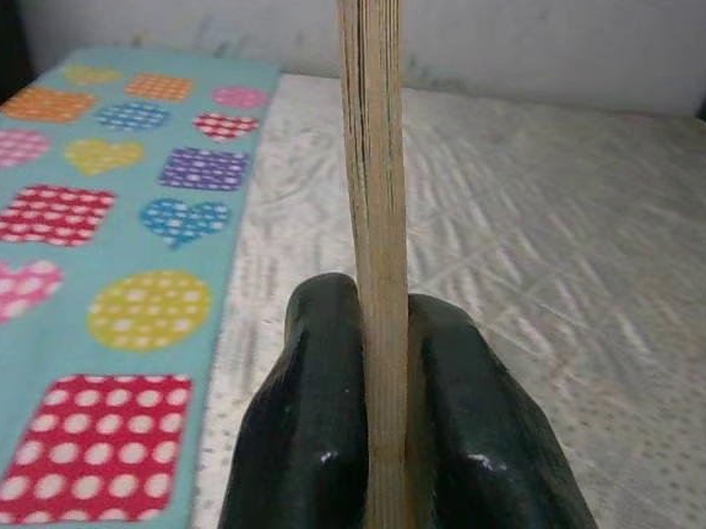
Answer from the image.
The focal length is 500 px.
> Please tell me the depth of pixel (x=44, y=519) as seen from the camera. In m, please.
It's about 0.372 meters away.
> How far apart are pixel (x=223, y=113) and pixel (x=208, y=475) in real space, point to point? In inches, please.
I get 31.3 inches.
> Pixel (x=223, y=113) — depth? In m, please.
It's about 1.028 meters away.
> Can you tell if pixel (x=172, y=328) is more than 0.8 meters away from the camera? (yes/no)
no
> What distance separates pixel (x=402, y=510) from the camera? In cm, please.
Approximately 7.8 centimeters.
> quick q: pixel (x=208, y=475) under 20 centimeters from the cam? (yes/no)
no
